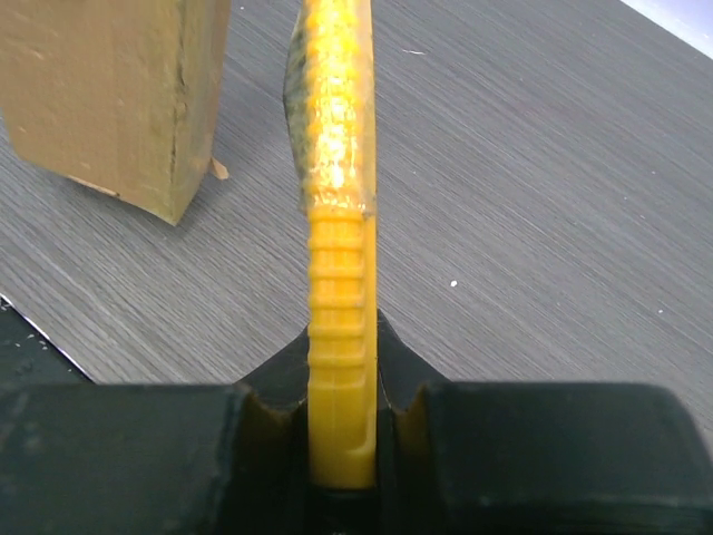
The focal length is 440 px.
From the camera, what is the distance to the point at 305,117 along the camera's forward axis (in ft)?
0.231

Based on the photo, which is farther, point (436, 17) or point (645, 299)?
point (436, 17)

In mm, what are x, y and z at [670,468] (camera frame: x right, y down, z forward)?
(22, 14, 30)

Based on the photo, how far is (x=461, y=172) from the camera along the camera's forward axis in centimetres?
35.5

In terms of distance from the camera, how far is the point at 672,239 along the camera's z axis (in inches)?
14.84

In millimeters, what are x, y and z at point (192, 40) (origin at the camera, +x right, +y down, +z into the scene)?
(-69, -94, 180)

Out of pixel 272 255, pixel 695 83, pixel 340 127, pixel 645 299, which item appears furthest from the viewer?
pixel 695 83

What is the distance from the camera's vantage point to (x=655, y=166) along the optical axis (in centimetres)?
41.8

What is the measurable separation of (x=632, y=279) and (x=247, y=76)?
0.348 meters

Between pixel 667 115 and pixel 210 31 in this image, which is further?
pixel 667 115

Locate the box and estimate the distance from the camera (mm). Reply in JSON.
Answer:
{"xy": [111, 89], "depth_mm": 197}

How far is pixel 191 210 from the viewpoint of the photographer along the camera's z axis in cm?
28.4

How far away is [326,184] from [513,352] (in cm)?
25.5

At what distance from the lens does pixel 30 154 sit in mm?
234

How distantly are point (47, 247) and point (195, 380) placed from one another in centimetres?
11.8

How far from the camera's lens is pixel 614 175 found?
0.398 metres

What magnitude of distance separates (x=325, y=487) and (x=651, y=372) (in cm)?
32.3

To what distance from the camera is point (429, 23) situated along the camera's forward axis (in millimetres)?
438
